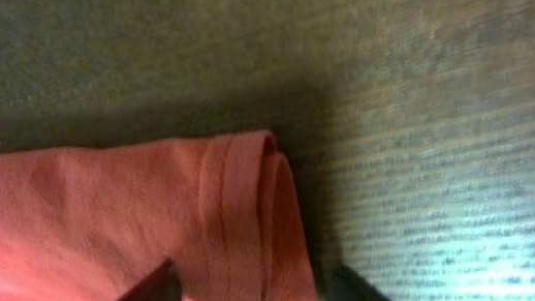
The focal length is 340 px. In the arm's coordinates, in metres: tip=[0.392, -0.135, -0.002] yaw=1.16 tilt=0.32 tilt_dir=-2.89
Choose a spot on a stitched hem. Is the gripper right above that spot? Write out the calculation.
Stitched hem: pixel (247, 201)
Going straight down, the gripper lands at: (252, 281)
Gap right in the picture ≈ 0.000 m
Gap up in the picture ≈ 0.026 m
Picture right, in the arm's axes = (cos(yaw), sin(yaw)) = (cos(1.16), sin(1.16)) = (0.399, 0.917)
Picture up, in the arm's axes = (-sin(yaw), cos(yaw)) = (-0.917, 0.399)
Move = gap right × picture right + gap up × picture up = 0.000 × (0.399, 0.917) + 0.026 × (-0.917, 0.399) = (-0.024, 0.010) m
New position = tip + move = (0.392, -0.135) + (-0.024, 0.010) = (0.368, -0.125) m
Distance to move = √((-0.024)² + 0.010²) = 0.026 m
Lined up (within 0.02 m)? 0.026 ≥ 0.02, so no
